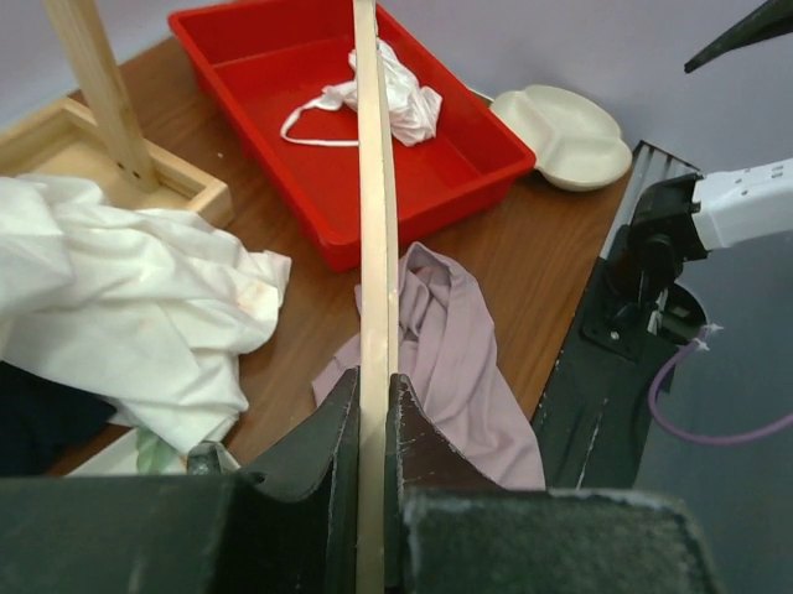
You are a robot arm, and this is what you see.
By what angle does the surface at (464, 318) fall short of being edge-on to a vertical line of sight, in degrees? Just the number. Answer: 73
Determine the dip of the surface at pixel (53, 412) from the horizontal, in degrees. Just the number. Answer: 44
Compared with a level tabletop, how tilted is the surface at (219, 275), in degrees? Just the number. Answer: 35
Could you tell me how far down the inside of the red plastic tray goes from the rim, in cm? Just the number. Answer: 7.3
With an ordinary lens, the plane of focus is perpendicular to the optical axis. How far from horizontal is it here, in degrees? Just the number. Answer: 33
